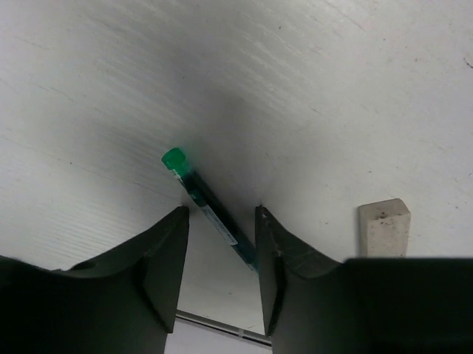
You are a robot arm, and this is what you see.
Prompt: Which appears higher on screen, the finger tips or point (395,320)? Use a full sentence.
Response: In the image, the finger tips appear higher than point (395,320).

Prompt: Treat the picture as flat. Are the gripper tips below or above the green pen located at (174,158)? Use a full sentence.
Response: In the picture, the gripper tips are below the green pen located at (174,158).

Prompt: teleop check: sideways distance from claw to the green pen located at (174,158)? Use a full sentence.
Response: I need to move sideways to line up with the green pen located at (174,158), and the move is 0.7 inches to the left.

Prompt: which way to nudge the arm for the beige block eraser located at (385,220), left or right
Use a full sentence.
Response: The beige block eraser located at (385,220) lies to the gripper's right.

